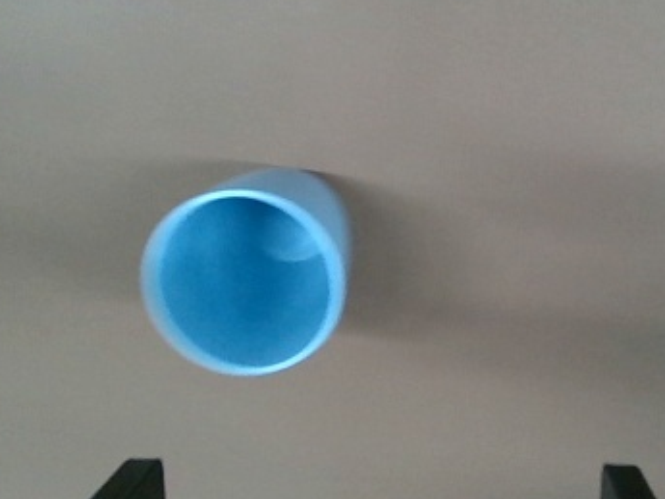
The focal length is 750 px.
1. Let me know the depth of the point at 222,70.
15.3 inches.
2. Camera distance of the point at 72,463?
18.5 inches.
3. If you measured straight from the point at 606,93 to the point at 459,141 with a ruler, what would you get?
3.1 inches.
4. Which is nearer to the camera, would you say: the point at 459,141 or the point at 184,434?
The point at 459,141.
